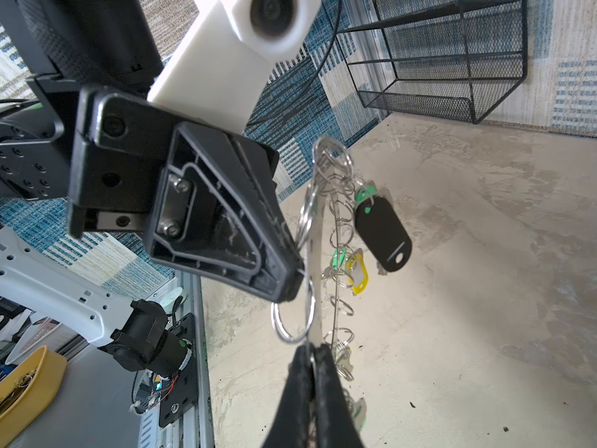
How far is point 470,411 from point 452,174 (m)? 0.363 meters
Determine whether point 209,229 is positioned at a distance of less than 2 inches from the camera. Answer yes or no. No
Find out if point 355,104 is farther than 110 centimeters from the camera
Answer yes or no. No
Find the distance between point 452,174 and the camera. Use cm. 46.2 centimeters
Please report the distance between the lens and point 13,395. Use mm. 656 millimeters
